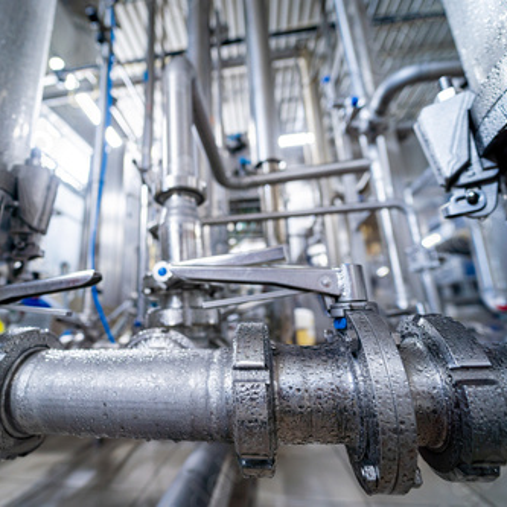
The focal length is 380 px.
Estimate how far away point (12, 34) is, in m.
0.584
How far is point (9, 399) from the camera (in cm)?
39.6
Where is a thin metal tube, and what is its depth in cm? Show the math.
Pixel: (305, 212)
Edges: (203, 221), (404, 204)
Apparent span = sqrt((404 - 203)^2 + (221 - 204)^2) = 202 px
True span: about 45.0 cm
Distance from the camera = focal length * true span / apparent span = 380 * 45.0 / 202 = 84.7 cm
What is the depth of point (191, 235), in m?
0.642
